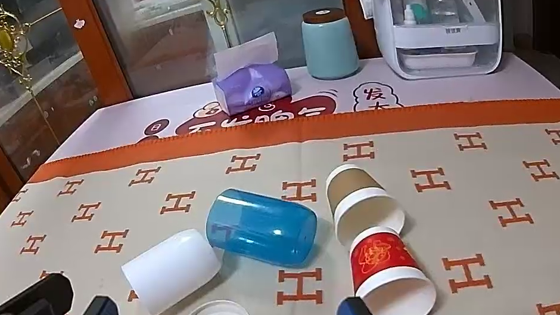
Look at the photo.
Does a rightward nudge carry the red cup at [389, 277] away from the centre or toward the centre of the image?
away from the centre
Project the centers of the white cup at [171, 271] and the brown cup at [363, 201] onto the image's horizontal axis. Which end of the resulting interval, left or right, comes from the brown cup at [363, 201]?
right
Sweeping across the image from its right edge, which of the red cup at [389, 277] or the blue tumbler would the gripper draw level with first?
the red cup
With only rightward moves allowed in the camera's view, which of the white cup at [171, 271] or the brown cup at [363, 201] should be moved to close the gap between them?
the white cup
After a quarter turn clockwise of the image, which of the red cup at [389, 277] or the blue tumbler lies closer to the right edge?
the blue tumbler
